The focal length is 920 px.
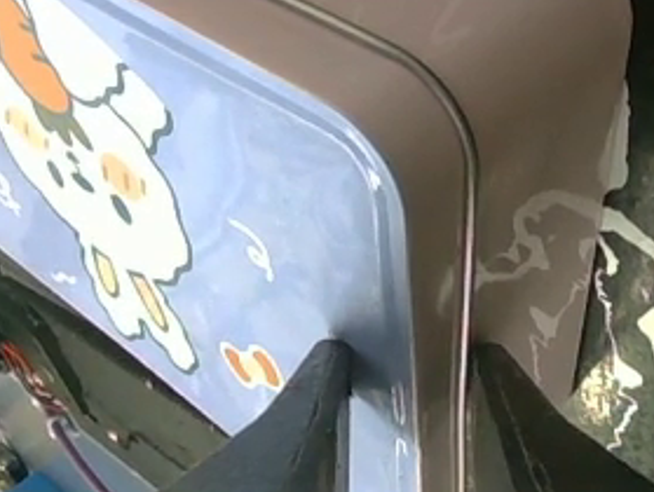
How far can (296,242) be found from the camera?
13.1 centimetres

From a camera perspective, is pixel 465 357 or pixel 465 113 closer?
pixel 465 113

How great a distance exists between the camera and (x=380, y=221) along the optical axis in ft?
0.368

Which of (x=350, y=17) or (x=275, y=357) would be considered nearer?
(x=350, y=17)

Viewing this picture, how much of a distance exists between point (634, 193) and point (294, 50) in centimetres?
6.7

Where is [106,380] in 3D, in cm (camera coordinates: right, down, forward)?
(-11.4, 7.0, 49.5)

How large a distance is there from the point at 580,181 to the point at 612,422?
0.075 meters

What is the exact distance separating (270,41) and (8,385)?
0.699 metres

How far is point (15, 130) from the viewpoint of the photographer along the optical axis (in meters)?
0.190

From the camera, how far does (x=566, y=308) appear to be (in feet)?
0.523

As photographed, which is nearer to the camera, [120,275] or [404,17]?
[404,17]

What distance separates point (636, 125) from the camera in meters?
0.141

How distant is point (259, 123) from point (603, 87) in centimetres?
5.1

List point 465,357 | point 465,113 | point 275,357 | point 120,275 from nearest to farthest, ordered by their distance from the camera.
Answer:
point 465,113, point 465,357, point 275,357, point 120,275

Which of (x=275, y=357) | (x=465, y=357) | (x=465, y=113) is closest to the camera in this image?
(x=465, y=113)

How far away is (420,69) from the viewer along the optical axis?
111 millimetres

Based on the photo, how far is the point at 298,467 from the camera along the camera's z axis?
9.2 cm

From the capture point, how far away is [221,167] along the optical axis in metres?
0.135

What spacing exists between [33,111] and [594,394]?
0.412 feet

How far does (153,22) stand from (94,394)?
436 mm

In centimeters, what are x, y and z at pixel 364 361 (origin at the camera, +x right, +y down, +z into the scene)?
(0.6, 1.7, 13.5)

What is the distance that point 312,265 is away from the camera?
13.1 centimetres

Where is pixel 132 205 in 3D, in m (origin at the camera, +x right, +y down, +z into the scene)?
(-0.034, -0.007, 0.169)
